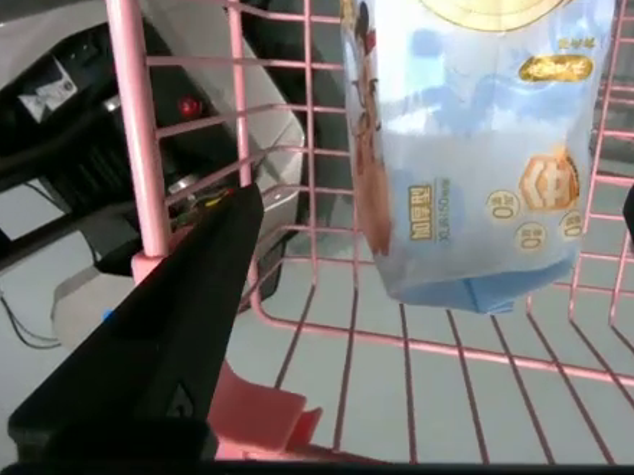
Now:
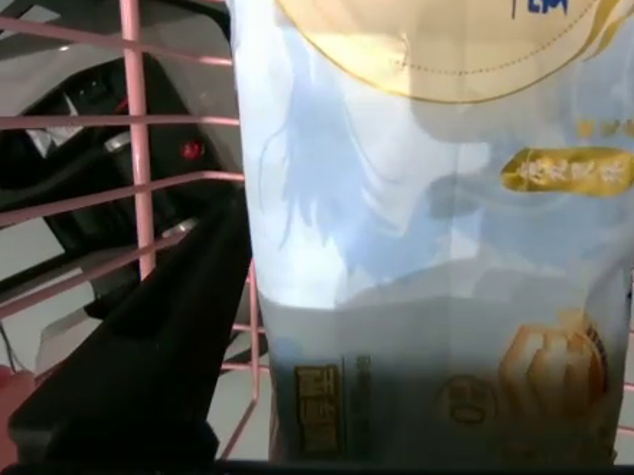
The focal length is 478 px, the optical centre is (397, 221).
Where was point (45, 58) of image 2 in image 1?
[32, 22]
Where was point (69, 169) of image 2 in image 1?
[66, 132]
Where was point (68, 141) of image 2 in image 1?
[62, 105]
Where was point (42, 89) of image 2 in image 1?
[32, 55]
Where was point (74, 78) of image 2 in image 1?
[65, 42]
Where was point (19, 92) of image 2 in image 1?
[6, 58]
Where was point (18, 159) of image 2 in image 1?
[12, 125]
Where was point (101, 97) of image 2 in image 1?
[92, 60]
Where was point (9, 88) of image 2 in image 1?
out of view
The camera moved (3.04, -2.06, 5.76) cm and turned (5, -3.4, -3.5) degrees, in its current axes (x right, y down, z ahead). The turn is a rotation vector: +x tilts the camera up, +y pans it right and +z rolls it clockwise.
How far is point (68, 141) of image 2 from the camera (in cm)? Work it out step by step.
Same point in image 1: (62, 105)
Lens distortion: small
With the camera's turn undone = (62, 105) rotated by (-5, 3.4, 3.5) degrees = (114, 134)
Shift in x = 114 - 68 = 46 px
Pixels from centre = 114 - 397 = -283 px
Depth = (focal length * move right - pixels from centre * move ahead) / shift = (478 * 3.04 - (-283) * 5.76) / 46 = (1453.12 - (-1630.08)) / 46 = 3083.2 / 46 = 67.0 cm
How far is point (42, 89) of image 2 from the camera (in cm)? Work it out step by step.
Same point in image 1: (32, 55)
Lens distortion: small
With the camera's turn undone = (32, 55) rotated by (-5, 3.4, 3.5) degrees = (93, 87)
Shift in x = 93 - 42 = 51 px
Pixels from centre = 93 - 397 = -304 px
Depth = (focal length * move right - pixels from centre * move ahead) / shift = (478 * 3.04 - (-304) * 5.76) / 51 = (1453.12 - (-1751.04)) / 51 = 3204.16 / 51 = 62.8 cm
